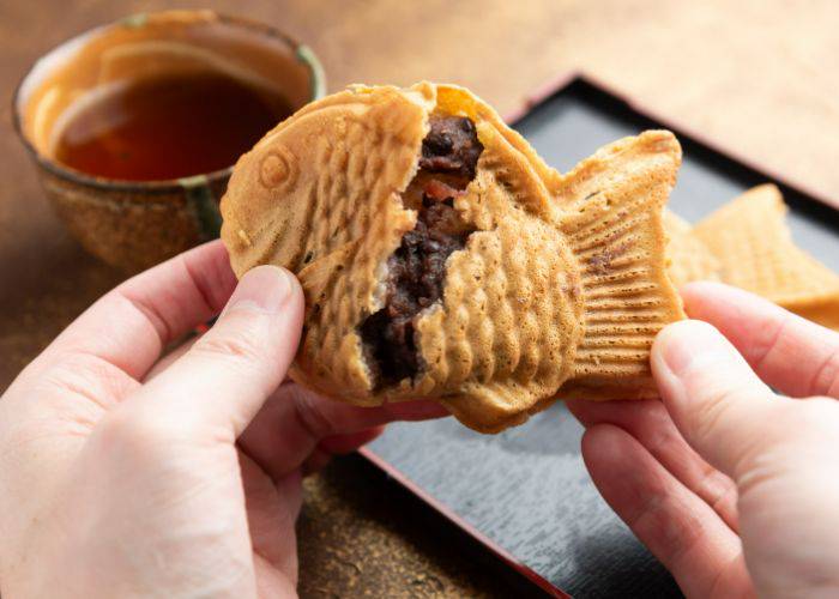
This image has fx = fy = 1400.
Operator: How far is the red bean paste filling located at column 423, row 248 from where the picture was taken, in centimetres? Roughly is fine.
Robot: About 39cm.
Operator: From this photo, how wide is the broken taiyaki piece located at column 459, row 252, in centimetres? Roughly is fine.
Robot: About 8cm.
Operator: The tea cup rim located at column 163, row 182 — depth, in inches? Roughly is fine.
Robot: About 19in.
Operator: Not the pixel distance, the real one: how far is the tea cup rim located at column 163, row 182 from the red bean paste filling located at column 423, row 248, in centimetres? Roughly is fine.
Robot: About 13cm.
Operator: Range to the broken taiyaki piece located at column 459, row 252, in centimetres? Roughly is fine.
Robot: About 38cm.
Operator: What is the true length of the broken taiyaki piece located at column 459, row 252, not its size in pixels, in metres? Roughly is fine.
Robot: About 0.13m.
